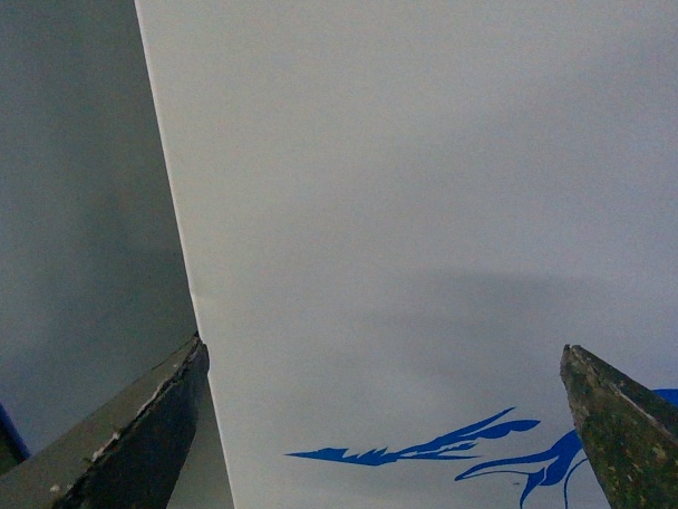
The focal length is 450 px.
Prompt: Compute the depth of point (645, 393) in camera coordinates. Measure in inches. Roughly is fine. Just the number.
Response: 3

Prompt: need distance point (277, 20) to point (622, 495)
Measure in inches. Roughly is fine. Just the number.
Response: 6

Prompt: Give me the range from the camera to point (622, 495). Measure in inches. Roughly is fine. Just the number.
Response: 3

